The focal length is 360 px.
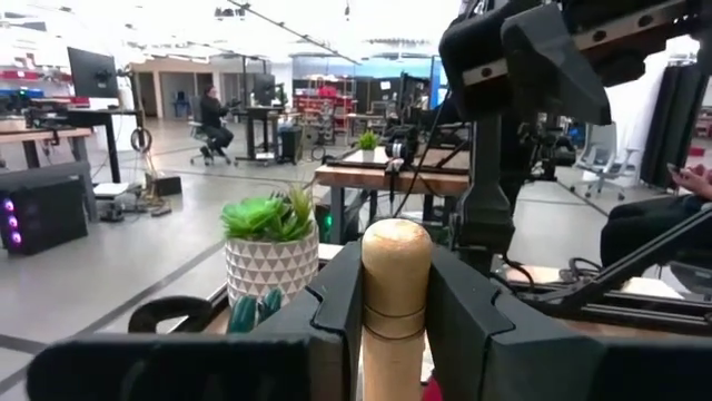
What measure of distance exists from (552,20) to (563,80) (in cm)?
3.6

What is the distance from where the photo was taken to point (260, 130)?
629.5 centimetres

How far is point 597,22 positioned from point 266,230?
1.340ft

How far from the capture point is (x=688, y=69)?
4410mm

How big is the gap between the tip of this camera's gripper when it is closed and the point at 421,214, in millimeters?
3150

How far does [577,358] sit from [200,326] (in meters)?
0.524

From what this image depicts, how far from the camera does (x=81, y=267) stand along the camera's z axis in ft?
8.264

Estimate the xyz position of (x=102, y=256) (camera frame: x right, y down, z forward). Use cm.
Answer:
(-193.7, 40.4, 270.7)

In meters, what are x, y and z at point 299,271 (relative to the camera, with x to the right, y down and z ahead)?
(-0.079, 0.091, 0.487)

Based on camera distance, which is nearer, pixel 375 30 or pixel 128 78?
pixel 128 78

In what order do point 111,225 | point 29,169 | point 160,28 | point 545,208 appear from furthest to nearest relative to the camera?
point 160,28, point 545,208, point 111,225, point 29,169

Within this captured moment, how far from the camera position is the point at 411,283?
0.275 ft

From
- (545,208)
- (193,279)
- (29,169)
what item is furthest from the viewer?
(545,208)

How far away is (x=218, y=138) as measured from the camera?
5766 millimetres

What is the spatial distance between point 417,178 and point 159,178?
147.11 inches

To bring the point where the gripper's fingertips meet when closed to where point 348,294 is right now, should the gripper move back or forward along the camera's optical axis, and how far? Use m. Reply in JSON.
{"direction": "back", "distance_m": 0.036}

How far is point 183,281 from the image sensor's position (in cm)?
238.1

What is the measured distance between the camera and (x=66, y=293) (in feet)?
7.189

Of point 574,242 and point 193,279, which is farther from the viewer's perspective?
point 574,242

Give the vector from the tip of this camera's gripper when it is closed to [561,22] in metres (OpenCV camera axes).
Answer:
(0.093, -0.110, 0.071)

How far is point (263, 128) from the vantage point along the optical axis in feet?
19.983

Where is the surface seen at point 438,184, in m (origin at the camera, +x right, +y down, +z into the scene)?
(0.352, -0.083, 1.574)

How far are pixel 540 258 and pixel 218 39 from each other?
216.58 inches

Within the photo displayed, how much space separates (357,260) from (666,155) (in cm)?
603.6

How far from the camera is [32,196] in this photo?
2673 mm

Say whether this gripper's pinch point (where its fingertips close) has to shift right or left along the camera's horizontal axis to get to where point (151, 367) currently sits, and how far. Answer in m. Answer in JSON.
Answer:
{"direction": "left", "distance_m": 0.030}

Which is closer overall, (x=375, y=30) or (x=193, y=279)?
(x=193, y=279)
